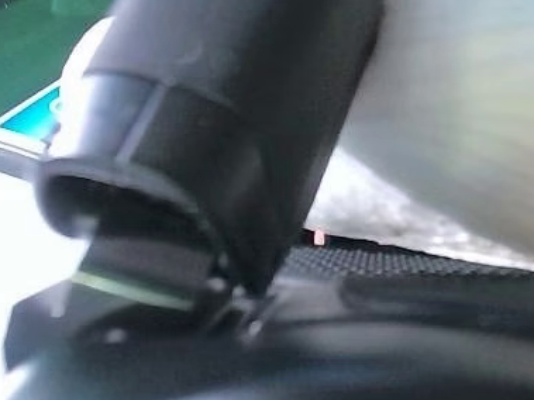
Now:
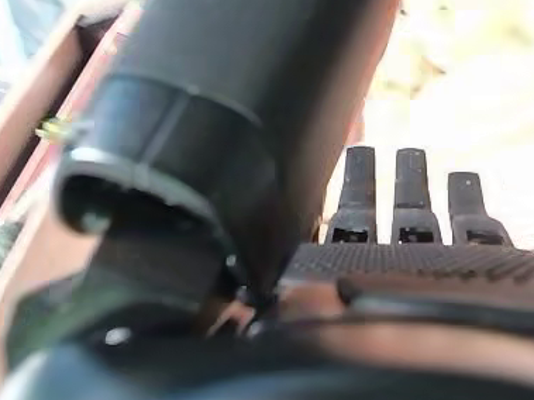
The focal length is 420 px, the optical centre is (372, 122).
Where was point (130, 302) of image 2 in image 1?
on the gripper
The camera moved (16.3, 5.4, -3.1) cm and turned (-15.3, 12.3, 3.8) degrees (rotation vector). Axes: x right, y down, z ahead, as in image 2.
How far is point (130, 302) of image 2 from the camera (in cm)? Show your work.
In image 1: it moves with the camera, so can't triangulate
Depth ≈ 5.0 cm
